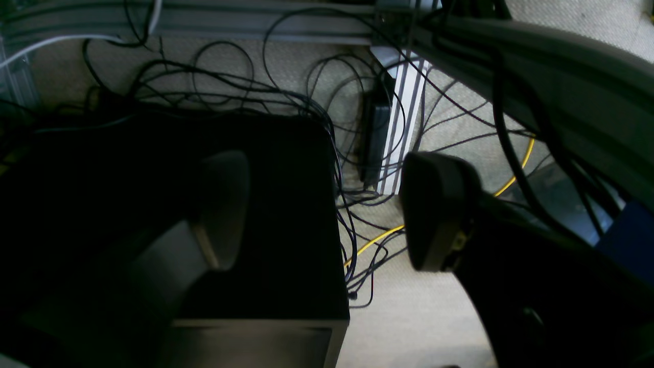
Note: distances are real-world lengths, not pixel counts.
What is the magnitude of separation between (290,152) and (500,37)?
13.66 inches

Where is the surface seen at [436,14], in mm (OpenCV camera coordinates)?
(138, -229, 367)

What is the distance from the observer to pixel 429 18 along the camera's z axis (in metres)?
0.371

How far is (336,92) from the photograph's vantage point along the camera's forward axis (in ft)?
2.072

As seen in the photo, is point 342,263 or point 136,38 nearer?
point 342,263

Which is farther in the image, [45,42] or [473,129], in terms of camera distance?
[473,129]

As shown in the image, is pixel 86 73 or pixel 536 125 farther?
pixel 86 73

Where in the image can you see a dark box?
[286,215]

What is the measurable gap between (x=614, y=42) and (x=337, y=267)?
83.9 centimetres

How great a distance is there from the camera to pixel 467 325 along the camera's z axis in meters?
1.165

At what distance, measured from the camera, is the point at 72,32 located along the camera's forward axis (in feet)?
1.622

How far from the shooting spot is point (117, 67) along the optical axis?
57.9 cm

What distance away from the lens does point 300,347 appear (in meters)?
0.272

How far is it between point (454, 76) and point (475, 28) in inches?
2.38

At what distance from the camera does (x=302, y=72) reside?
605mm

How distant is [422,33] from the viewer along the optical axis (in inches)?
16.67

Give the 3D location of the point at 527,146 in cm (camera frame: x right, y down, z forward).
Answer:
(51.1, -10.4, 72.1)

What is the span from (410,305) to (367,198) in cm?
57.6
